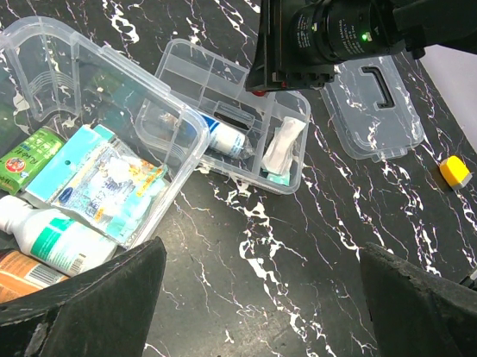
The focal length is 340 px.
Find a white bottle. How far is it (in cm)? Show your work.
Location: (47, 235)
Edge pixels: (39, 258), (61, 213)
Span in the image = √((61 - 39)² + (258 - 213)²) = 50 px
Physical span ≈ 4.2 cm
Depth = focal length · physical span / span in the image = 340 · 4.2 / 50 = 28.6 cm
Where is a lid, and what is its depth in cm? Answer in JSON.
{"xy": [367, 99], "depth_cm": 56.9}
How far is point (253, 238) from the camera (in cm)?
40.5
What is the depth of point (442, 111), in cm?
65.2
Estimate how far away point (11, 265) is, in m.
0.26
